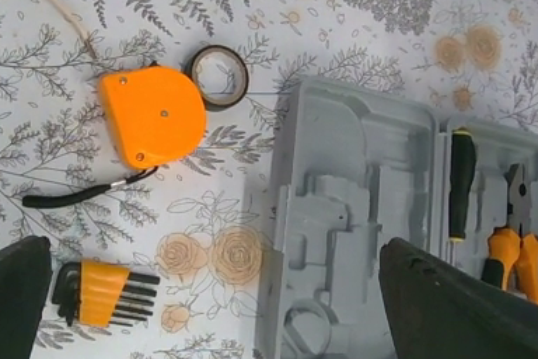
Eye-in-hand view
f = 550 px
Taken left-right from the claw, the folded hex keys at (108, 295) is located 0.06m left.
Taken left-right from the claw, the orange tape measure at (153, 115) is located 0.04m left.
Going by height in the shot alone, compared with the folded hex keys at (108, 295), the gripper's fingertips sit higher.
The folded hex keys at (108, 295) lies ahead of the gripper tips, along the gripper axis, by 0.07m.
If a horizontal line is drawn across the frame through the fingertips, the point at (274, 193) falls above it.
